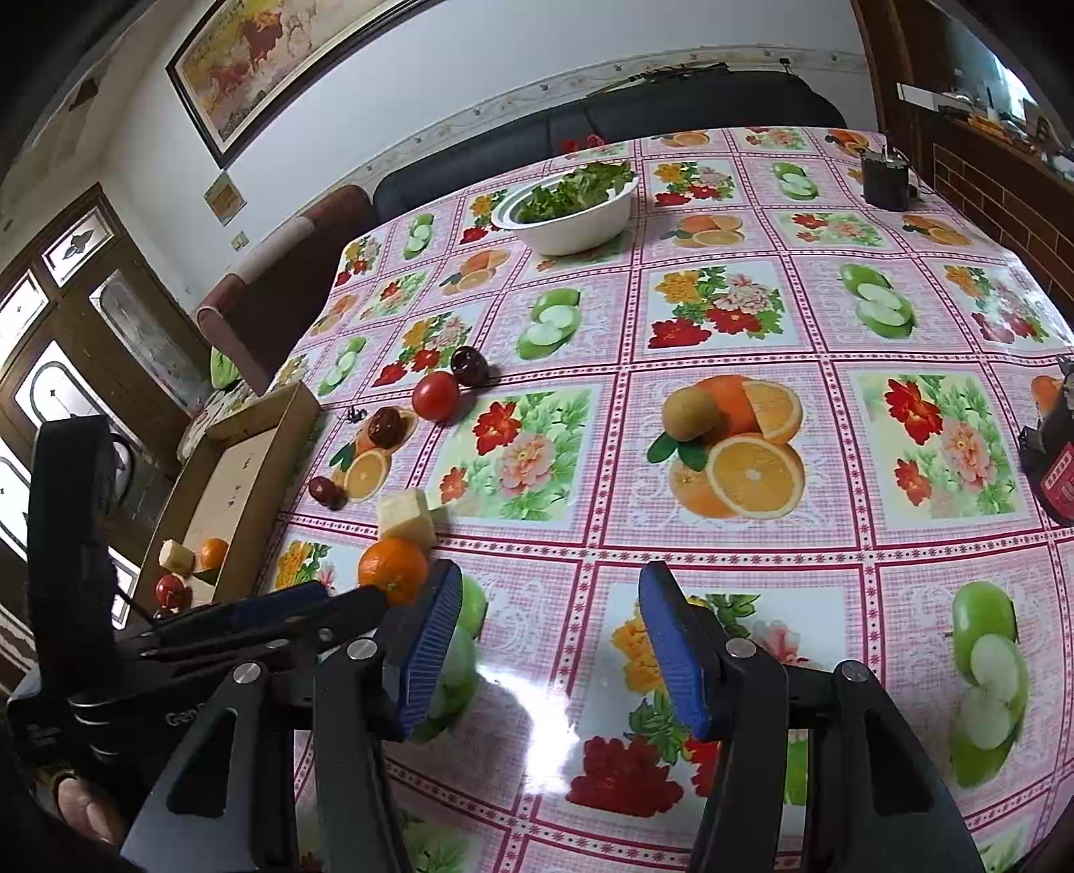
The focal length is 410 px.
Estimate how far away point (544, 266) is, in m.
0.364
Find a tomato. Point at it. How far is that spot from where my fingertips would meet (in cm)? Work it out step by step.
Where the fingertips would meet: pixel (551, 576), depth ~ 12.9 cm
Tomato: pixel (434, 398), depth ~ 26.0 cm
Ahead = object depth - fingertip depth = 26.0 - 12.9 = 13.1 cm
Right of the fingertips ~ -7.5 cm
Down from the fingertips ~ -7.8 cm
Total distance = sqrt(ahead**2 + right**2 + down**2) = sqrt(13.1**2 + (-7.5)**2 + (-7.8)**2) = 17.0 cm
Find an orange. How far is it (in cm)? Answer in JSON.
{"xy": [758, 477], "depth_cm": 17.1}
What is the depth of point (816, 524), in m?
0.147
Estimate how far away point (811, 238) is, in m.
0.261
